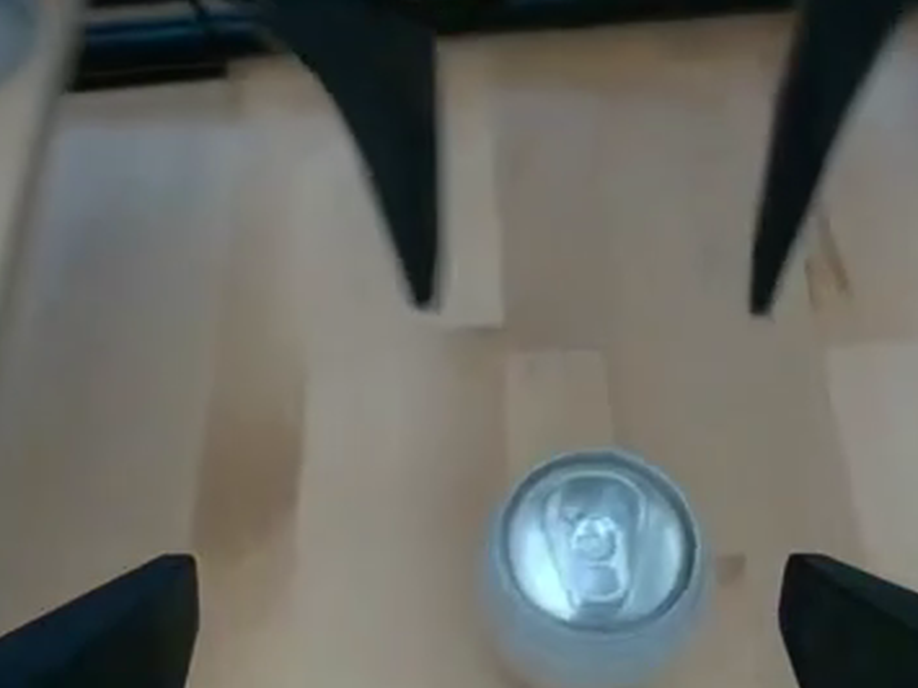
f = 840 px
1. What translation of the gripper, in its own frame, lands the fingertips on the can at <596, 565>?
right by 1.6 inches, then down by 2.1 inches, then forward by 4.2 inches
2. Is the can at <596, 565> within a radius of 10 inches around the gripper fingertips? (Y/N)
Y
